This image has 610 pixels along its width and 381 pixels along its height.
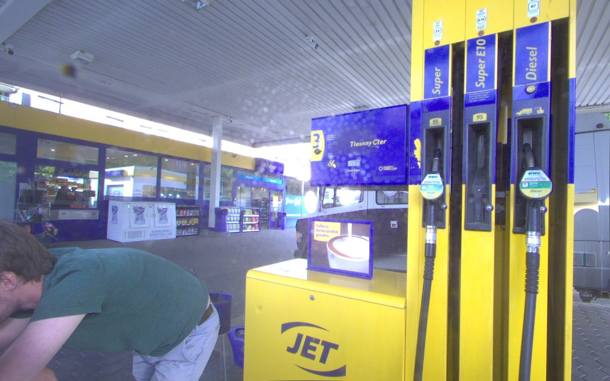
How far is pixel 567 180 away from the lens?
1.15m

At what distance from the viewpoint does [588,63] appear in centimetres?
108

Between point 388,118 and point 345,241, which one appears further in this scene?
point 345,241

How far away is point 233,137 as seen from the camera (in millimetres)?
16339

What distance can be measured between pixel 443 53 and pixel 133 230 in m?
10.4

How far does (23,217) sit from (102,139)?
3201 mm

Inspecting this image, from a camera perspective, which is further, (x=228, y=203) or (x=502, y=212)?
(x=228, y=203)

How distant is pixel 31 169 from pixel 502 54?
35.2ft

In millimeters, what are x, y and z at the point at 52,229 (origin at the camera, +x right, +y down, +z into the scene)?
(-6301, 794, 7775)

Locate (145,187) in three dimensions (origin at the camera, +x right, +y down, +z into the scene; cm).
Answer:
(-810, -41, 1577)

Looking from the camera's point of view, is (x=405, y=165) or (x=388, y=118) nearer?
(x=405, y=165)

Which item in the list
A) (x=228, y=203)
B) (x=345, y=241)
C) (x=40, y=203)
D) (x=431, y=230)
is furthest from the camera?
(x=228, y=203)

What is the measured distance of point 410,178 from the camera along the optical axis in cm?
119

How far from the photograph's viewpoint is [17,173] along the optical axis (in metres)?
8.12

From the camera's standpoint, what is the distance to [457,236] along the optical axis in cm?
480

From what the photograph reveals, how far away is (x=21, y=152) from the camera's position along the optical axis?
8.13m

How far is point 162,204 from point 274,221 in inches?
287

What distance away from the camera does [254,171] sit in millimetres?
15568

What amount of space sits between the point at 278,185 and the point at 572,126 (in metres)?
16.3

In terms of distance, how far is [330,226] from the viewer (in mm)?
6023

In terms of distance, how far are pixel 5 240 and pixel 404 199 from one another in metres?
10.4

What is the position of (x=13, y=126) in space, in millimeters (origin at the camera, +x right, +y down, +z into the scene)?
(-7444, -1710, 7967)

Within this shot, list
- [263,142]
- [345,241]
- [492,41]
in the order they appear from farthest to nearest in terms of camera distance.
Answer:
1. [263,142]
2. [345,241]
3. [492,41]
